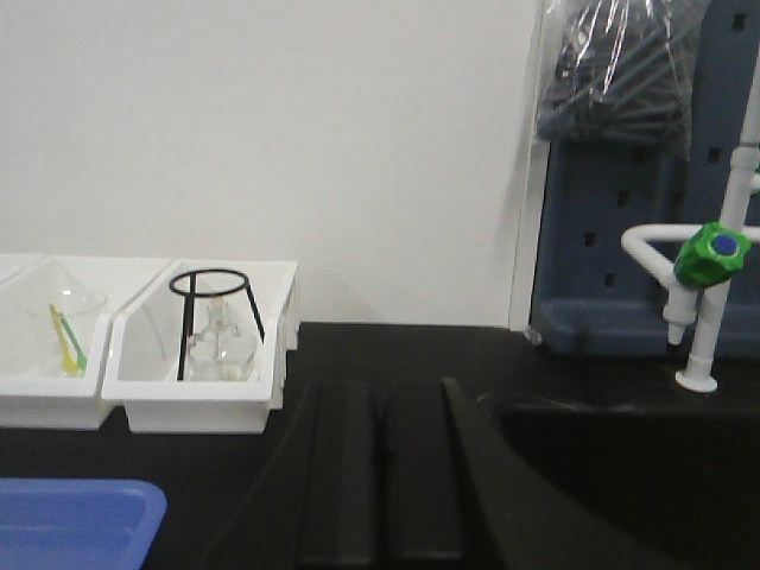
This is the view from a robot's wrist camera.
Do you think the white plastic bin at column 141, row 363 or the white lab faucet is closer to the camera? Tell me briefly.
The white lab faucet is closer to the camera.
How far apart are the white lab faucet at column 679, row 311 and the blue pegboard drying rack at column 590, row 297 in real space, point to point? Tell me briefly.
11.8 in or so.
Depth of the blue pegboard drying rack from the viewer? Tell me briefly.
Depth: 31.3 in.
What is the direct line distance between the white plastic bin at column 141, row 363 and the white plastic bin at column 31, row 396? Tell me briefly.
approx 3.9 in
